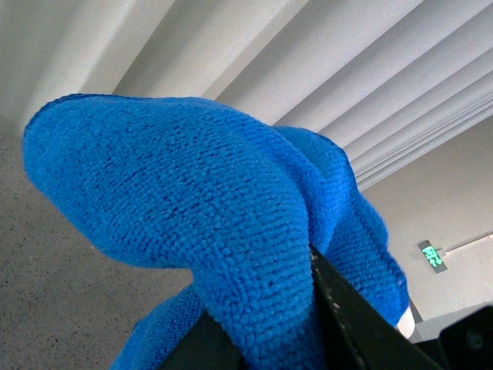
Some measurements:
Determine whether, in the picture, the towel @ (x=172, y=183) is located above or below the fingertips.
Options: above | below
above
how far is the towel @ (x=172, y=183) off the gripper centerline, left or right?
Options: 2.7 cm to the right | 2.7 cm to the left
2.7 cm to the left
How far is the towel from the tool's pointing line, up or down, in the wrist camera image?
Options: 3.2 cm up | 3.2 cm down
3.2 cm up
